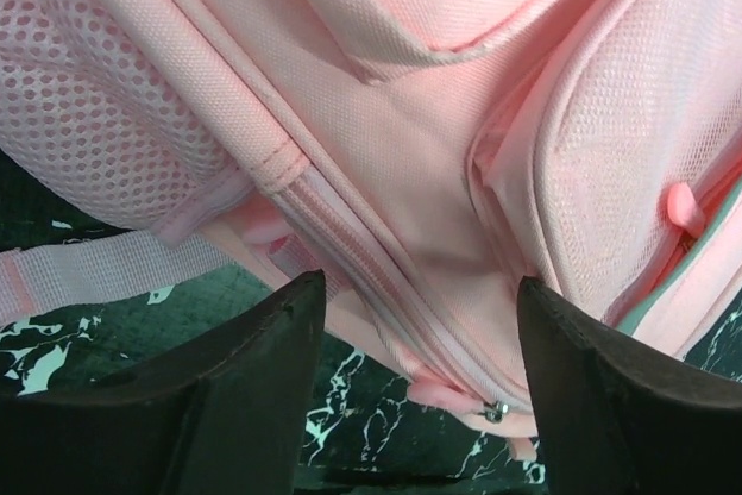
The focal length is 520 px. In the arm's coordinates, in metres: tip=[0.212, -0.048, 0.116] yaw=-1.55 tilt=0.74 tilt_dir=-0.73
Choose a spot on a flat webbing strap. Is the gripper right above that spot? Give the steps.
Flat webbing strap: pixel (75, 271)
Going straight down, the gripper lands at: (418, 283)
Offset right in the image ~ -0.088 m
Offset up in the image ~ -0.016 m (measured parallel to the ground, though from here the point appears above the landing spot)
Image right, in the arm's axes = (cos(yaw), sin(yaw)) = (cos(-1.55), sin(-1.55)) = (0.021, -1.000)
Image up, in the arm's axes = (-sin(yaw), cos(yaw)) = (1.000, 0.021)
Move = offset right * image right + offset up * image up = -0.088 * (0.021, -1.000) + (-0.016) * (1.000, 0.021) = (-0.018, 0.088) m
Target = tip + move = (0.212, -0.048) + (-0.018, 0.088) = (0.194, 0.040) m
Distance to move = sqrt((-0.018)**2 + 0.088**2) = 0.090 m
Lined up (within 0.02 m)? 0.090 >= 0.02, so no
